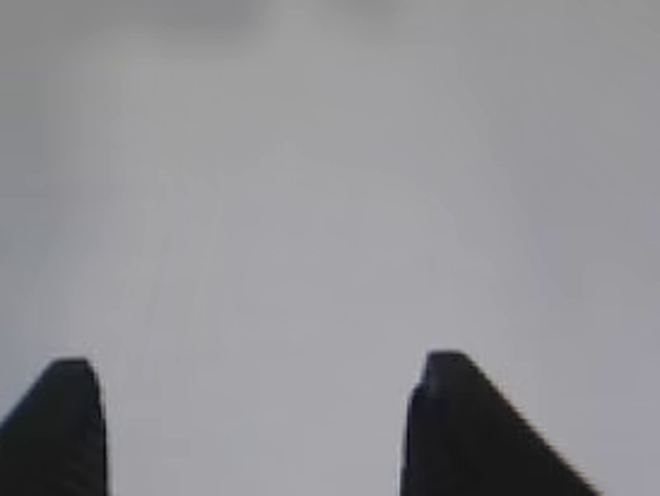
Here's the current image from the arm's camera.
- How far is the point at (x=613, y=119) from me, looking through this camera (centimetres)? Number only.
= 26.9
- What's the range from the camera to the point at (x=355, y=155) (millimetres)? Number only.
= 267
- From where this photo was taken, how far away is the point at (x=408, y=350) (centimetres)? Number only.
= 27.5
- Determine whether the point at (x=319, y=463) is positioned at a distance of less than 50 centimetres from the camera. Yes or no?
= Yes
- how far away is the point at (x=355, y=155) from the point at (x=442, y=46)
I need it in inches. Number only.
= 1.2
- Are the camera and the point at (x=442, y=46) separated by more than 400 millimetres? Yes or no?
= No
